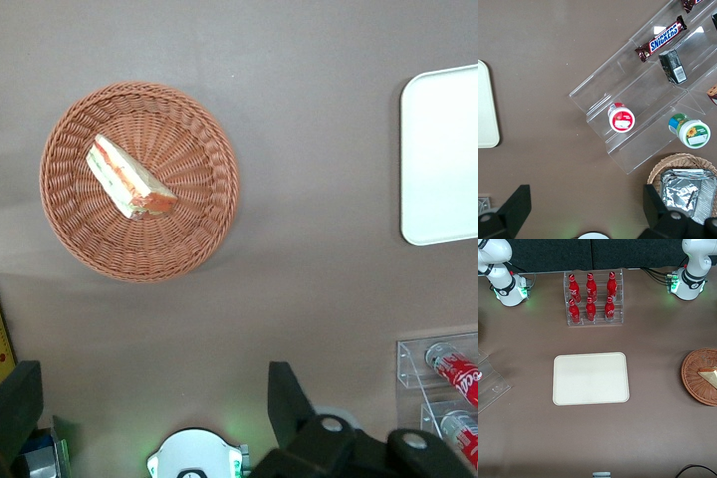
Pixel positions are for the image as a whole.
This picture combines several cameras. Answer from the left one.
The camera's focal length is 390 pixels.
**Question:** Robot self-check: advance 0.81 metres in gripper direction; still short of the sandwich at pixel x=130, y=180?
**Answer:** no

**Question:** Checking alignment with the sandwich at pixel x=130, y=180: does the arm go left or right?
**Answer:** I'd say left.

